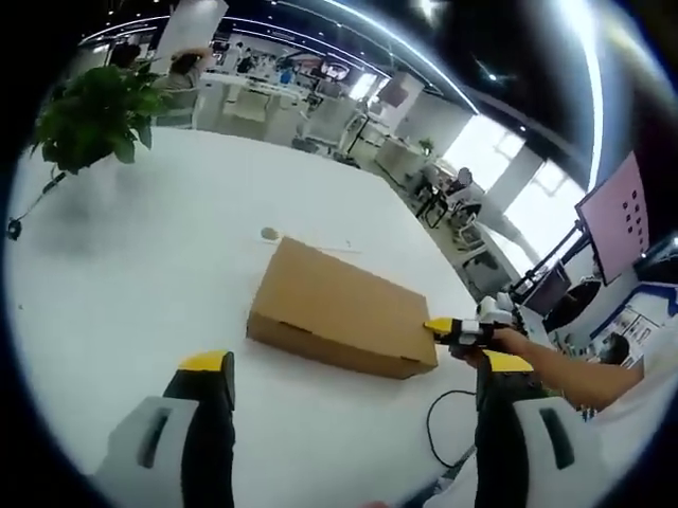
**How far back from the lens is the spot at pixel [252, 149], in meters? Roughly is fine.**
0.70

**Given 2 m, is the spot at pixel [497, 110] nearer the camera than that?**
No

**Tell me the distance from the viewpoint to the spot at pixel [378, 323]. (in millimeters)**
321

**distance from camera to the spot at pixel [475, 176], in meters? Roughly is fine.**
4.50

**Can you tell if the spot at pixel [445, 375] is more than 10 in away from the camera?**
Yes

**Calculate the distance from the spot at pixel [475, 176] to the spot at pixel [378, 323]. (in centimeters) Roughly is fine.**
547

